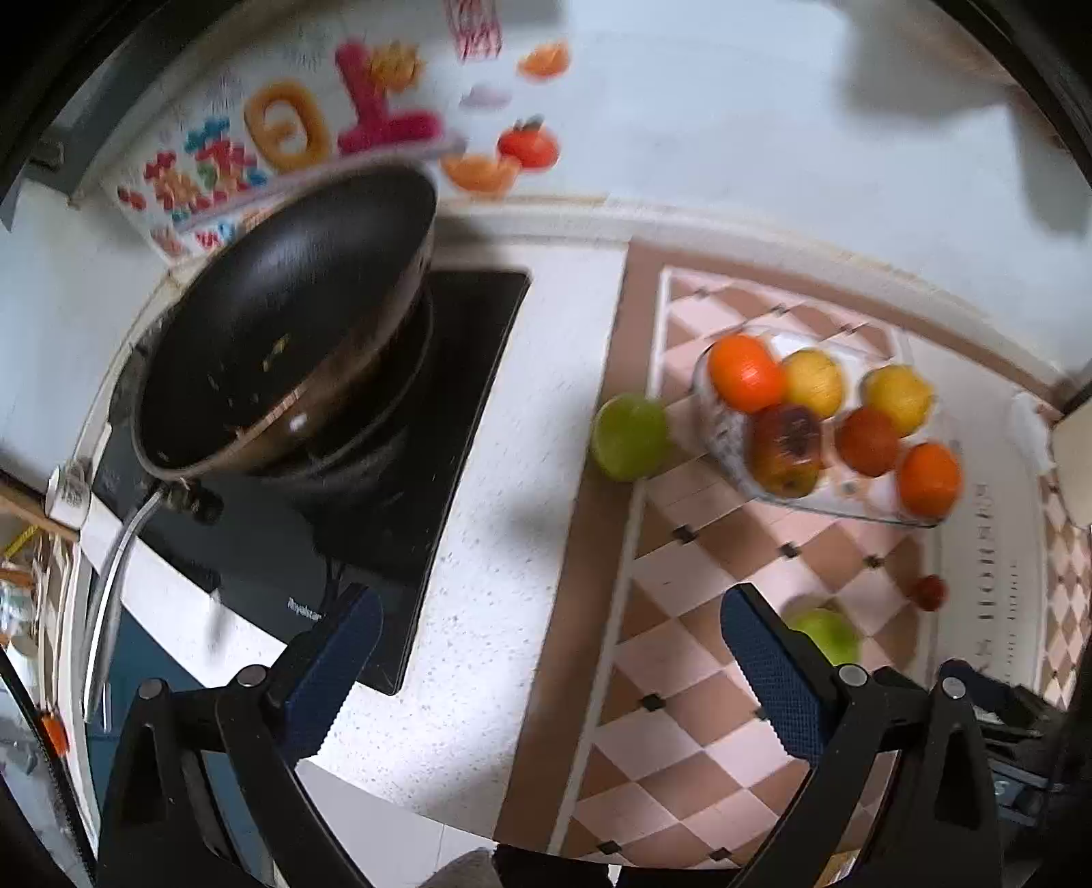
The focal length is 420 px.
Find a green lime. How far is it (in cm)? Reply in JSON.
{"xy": [631, 445], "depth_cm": 27.1}
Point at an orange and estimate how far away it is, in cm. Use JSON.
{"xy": [744, 374], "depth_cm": 26.4}
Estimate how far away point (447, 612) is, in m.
0.284
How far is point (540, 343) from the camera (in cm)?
36.6
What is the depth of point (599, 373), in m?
0.346
